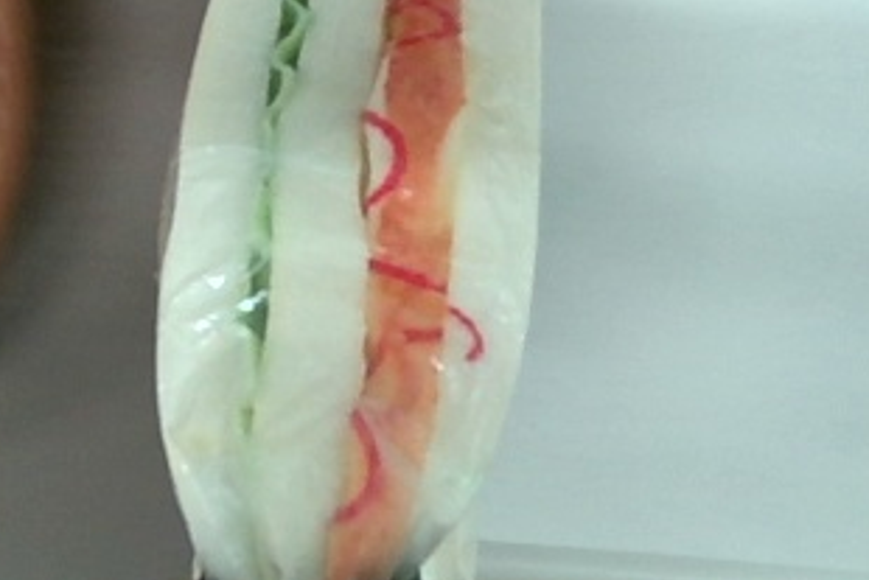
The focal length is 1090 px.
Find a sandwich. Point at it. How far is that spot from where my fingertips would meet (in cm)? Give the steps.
Where the fingertips would meet: at (330, 536), depth ~ 16.3 cm
Sandwich: at (349, 259), depth ~ 13.5 cm
Ahead = object depth - fingertip depth = 13.5 - 16.3 = -2.8 cm
Right of the fingertips ~ 0.4 cm
Down from the fingertips ~ -4.4 cm
Distance = sqrt(ahead**2 + right**2 + down**2) = sqrt((-2.8)**2 + 0.4**2 + (-4.4)**2) = 5.2 cm
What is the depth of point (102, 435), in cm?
36.8
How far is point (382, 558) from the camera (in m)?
0.13
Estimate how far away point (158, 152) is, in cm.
33.2
